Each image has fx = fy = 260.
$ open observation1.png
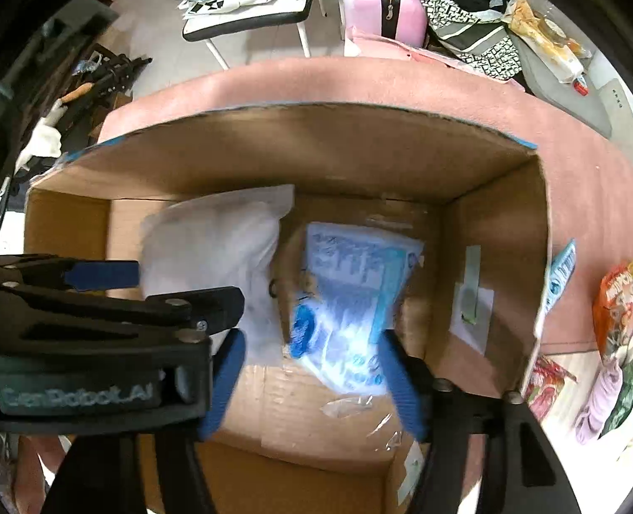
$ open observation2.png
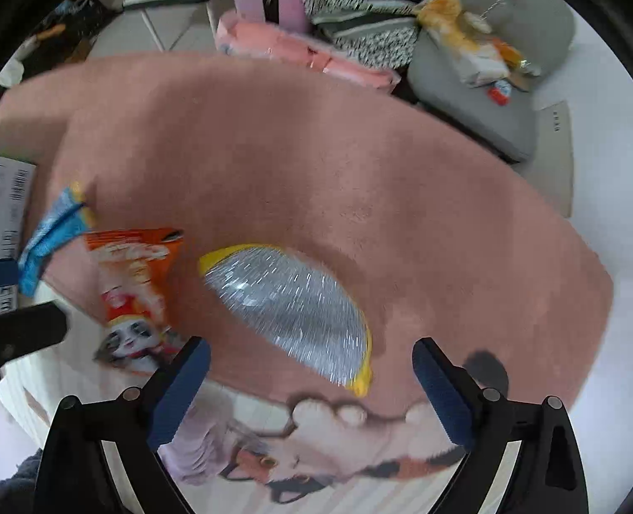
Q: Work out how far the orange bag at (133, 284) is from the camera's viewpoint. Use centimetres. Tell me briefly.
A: That's 16.1 centimeters.
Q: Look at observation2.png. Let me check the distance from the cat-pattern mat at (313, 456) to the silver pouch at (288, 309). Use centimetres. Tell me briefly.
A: Around 15.1 centimeters.
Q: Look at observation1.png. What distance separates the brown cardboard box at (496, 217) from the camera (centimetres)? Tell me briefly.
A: Estimated at 8.9 centimeters.
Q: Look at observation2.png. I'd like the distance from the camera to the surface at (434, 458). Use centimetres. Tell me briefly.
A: Somewhere near 19.8 centimeters.
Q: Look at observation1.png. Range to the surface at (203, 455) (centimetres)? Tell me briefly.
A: The camera is 17.1 centimeters from the surface at (203, 455).
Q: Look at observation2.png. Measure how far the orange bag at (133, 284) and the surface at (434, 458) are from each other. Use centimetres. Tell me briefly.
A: They're about 34.1 centimeters apart.
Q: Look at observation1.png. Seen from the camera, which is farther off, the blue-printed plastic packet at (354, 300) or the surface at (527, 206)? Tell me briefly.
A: the blue-printed plastic packet at (354, 300)
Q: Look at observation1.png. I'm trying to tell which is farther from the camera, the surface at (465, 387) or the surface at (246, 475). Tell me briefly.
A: The more distant is the surface at (246, 475).
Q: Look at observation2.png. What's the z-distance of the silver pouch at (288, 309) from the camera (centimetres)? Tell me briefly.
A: It's 16.3 centimeters away.
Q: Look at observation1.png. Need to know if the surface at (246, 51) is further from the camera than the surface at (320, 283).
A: Yes.
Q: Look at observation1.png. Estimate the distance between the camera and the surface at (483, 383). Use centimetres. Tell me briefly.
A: The surface at (483, 383) sits about 8.3 centimeters away.
